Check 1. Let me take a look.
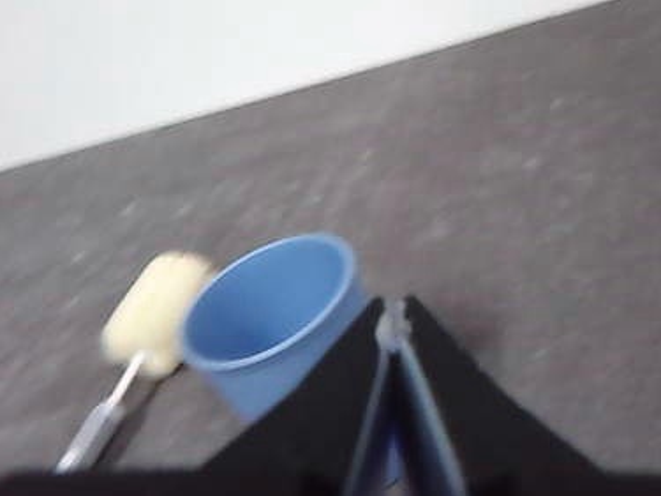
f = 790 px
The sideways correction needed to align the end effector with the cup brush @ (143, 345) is 15.7 centimeters to the left.
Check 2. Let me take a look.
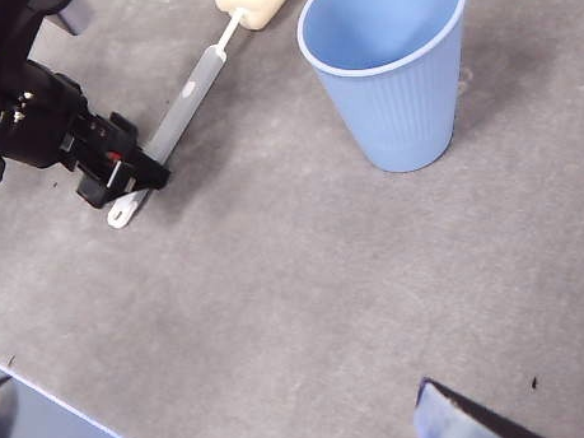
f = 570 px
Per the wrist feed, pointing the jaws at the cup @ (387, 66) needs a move up.
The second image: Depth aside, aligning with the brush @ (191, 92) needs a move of 2.2 centimeters to the left and 4.7 centimeters up.
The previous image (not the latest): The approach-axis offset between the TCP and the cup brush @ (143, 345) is 31.2 centimeters.
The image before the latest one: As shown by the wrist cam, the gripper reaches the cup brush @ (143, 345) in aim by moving down.
